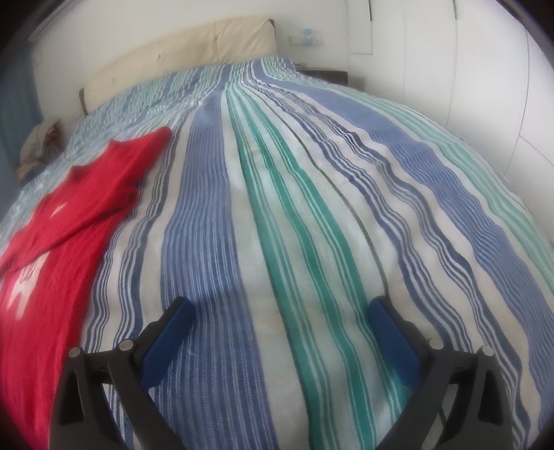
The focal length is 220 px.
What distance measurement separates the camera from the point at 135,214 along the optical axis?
0.163 meters

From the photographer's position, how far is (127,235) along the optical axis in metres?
0.144

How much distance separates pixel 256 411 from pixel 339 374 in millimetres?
37

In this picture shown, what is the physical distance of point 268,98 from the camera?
0.349 m

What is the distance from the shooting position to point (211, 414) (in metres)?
0.056

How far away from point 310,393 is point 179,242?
0.118m

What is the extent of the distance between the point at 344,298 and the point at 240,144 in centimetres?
18.9

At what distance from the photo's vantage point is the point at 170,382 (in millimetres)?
66

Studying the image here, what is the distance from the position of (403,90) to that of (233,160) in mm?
1314

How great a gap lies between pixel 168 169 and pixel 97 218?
0.312 ft

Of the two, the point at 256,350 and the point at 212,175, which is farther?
the point at 212,175

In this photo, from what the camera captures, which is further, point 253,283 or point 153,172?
point 153,172

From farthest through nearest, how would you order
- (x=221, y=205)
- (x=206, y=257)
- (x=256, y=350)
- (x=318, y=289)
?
1. (x=221, y=205)
2. (x=206, y=257)
3. (x=318, y=289)
4. (x=256, y=350)

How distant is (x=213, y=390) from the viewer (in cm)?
6.4

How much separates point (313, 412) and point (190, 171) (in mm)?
213

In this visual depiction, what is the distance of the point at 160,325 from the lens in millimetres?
68

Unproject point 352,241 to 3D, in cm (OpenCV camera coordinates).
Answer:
(4.3, 0.9, 11.6)

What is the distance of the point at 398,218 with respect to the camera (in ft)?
0.403

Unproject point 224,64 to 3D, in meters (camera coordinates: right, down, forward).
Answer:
(-0.355, -1.106, 1.141)

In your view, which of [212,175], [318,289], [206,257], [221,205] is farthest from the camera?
[212,175]

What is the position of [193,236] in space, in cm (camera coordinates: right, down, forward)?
(-5.6, 0.7, 13.6)

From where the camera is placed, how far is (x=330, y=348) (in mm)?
79

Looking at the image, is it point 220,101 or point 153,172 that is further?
point 220,101
